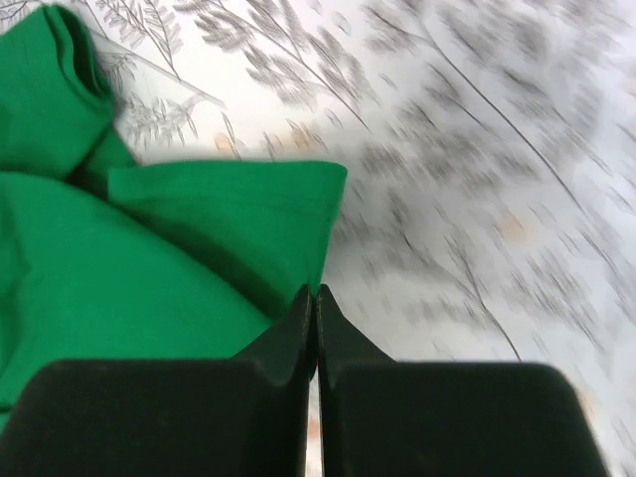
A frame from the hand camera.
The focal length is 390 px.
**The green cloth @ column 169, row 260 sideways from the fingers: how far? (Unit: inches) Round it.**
3 in left to line up with the green cloth @ column 169, row 260.

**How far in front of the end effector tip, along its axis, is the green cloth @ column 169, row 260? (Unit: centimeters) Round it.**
Around 4 cm to go.

